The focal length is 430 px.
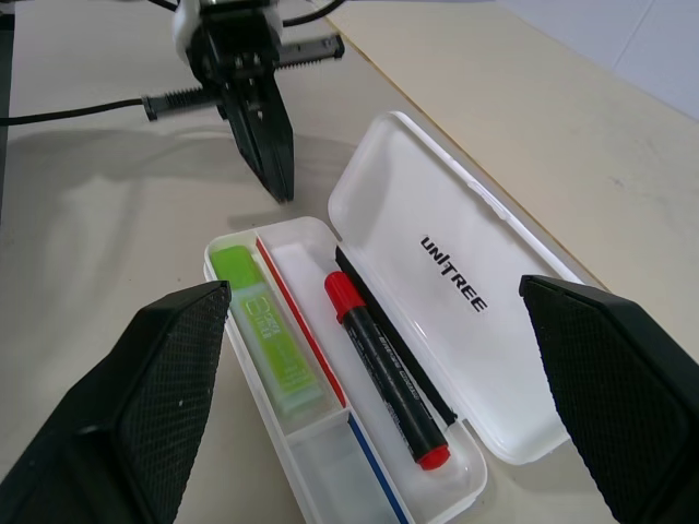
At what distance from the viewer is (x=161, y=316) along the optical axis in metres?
0.074

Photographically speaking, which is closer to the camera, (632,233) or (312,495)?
(312,495)

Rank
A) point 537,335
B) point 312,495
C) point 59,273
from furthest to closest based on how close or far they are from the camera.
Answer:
point 59,273 → point 312,495 → point 537,335

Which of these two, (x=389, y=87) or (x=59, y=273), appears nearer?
(x=59, y=273)

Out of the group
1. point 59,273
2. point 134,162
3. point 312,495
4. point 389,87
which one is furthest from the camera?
point 389,87

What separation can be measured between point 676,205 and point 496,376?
324 millimetres

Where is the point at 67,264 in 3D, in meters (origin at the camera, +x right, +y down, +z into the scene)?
(-0.171, 0.003, 0.266)

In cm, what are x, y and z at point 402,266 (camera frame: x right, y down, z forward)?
(3.6, 0.4, 25.6)

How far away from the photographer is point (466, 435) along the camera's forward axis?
217 mm

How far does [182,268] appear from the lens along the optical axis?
0.281 metres

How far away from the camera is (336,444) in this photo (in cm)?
21.4

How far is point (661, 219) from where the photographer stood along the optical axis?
380mm

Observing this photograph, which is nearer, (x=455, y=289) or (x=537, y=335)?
(x=537, y=335)

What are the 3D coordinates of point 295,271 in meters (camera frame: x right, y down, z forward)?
(-0.031, 0.007, 0.288)

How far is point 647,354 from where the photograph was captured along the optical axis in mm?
63

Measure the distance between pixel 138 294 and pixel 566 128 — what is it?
46.8 centimetres

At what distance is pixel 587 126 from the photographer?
0.490m

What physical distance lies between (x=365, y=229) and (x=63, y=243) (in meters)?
0.195

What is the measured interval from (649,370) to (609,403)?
10mm

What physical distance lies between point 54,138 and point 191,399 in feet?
1.179

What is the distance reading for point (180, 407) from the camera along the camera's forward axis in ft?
0.237

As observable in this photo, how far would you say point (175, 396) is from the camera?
0.070m

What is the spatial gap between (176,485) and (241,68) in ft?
0.763
